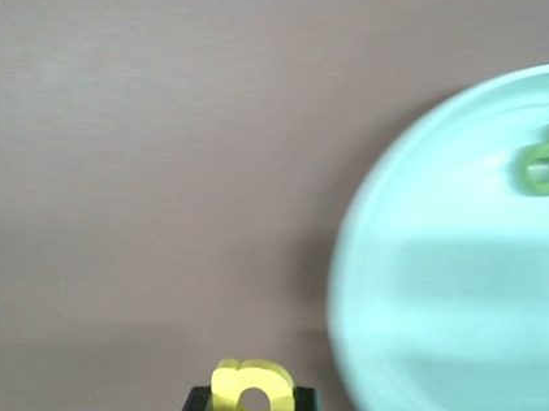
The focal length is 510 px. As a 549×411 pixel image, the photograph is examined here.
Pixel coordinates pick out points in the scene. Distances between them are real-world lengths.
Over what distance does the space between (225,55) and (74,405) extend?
0.619ft

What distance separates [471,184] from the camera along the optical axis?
229 mm

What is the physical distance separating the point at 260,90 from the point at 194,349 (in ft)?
0.423

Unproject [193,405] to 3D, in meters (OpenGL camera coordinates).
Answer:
(-0.023, -0.058, -0.142)

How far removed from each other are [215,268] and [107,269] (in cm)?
5.3

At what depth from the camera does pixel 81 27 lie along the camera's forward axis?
0.236m

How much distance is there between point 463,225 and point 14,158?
21.3 centimetres

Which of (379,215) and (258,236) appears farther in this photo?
(258,236)

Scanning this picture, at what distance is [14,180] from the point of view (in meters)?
0.243

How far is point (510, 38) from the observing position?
22.8cm

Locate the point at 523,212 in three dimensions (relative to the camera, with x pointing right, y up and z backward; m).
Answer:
(0.115, -0.003, -0.229)

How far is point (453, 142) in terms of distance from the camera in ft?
0.727

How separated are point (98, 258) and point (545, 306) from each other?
0.709 feet

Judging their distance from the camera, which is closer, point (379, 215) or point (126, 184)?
point (379, 215)

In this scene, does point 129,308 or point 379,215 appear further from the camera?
point 129,308

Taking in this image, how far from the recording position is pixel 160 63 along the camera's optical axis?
236mm

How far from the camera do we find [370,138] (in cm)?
23.5

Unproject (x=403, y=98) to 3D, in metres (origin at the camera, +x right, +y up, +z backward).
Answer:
(0.059, 0.049, -0.232)

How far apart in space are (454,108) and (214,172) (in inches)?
4.34

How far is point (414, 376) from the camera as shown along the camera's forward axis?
0.772ft

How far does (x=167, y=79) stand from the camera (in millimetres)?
236
